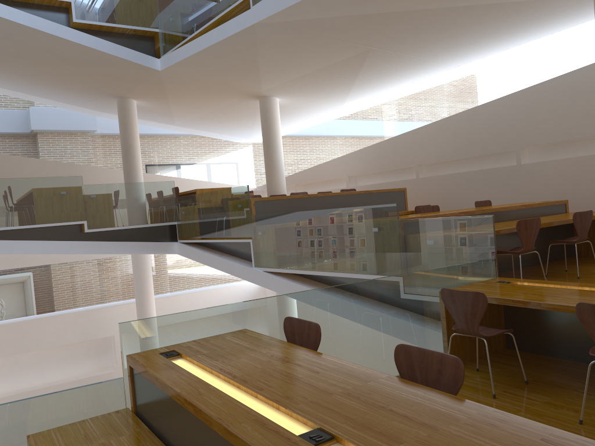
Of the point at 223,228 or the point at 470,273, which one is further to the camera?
the point at 223,228

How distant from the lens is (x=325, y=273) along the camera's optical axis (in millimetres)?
6343

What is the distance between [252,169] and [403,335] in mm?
12327

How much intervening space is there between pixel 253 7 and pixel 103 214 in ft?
14.3

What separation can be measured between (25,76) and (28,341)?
239 inches

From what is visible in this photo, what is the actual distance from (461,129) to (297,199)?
11.0ft

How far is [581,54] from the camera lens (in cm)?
742

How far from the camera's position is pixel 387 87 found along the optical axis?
10.3 meters

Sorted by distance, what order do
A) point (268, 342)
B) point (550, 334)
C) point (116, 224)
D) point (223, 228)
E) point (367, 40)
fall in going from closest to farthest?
point (268, 342)
point (550, 334)
point (367, 40)
point (223, 228)
point (116, 224)

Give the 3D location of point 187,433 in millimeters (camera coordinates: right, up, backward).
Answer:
(-462, -889, -2175)

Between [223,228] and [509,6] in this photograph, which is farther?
[223,228]

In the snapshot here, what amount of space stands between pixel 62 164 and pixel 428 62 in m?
9.02

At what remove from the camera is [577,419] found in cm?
296

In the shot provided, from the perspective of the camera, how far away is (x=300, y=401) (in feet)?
6.48

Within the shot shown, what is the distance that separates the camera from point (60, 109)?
1294cm

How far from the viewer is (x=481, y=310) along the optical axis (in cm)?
341

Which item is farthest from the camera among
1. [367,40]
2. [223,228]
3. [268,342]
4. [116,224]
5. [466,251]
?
[116,224]

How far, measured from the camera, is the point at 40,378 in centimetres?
1270

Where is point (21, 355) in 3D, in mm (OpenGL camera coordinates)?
(-6683, -3204, -12490)

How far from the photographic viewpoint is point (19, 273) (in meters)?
12.4

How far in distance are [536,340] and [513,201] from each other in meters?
4.67

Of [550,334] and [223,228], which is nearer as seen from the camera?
[550,334]

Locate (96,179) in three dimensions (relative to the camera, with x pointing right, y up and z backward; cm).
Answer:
(-513, 110, -1312)
